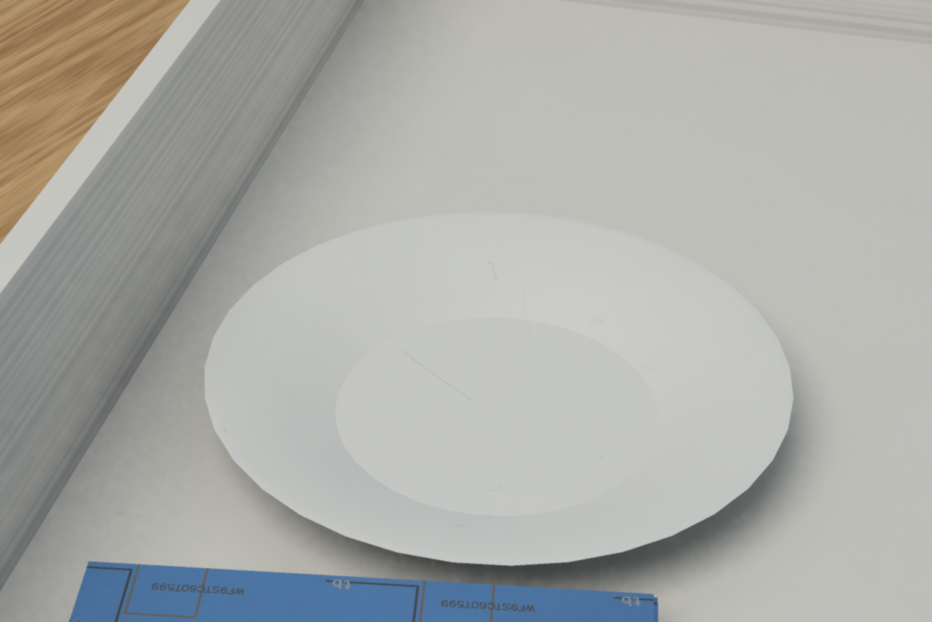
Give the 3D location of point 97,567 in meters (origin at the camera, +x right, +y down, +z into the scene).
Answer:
(-0.084, 0.059, 0.458)

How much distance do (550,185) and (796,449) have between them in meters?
0.144

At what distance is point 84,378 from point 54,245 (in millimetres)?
46

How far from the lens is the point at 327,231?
0.605 m

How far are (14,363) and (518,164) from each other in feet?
0.732

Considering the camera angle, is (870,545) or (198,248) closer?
(870,545)

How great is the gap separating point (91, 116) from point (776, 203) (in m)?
0.227

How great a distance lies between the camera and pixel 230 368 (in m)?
0.520

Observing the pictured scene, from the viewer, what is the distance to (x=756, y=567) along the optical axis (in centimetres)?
48.6

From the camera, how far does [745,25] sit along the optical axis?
724mm

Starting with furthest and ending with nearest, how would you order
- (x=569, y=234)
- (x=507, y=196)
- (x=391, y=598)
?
(x=507, y=196) > (x=569, y=234) > (x=391, y=598)

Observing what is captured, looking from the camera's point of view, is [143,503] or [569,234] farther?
[569,234]

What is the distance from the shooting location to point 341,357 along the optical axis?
54.3cm

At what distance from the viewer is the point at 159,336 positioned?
0.559 m

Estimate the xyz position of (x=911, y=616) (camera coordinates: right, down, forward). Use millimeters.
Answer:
(105, 72, 472)

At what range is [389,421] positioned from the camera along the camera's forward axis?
1.717 feet

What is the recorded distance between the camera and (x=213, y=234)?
59.7 centimetres

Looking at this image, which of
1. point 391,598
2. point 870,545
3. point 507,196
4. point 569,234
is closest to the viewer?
point 391,598

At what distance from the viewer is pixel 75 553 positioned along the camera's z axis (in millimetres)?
485

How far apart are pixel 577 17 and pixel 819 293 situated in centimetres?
18.7

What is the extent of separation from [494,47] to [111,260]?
23.0 centimetres

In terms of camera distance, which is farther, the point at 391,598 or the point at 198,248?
the point at 198,248

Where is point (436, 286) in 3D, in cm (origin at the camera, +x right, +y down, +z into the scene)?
(-0.8, -0.7, 56.6)
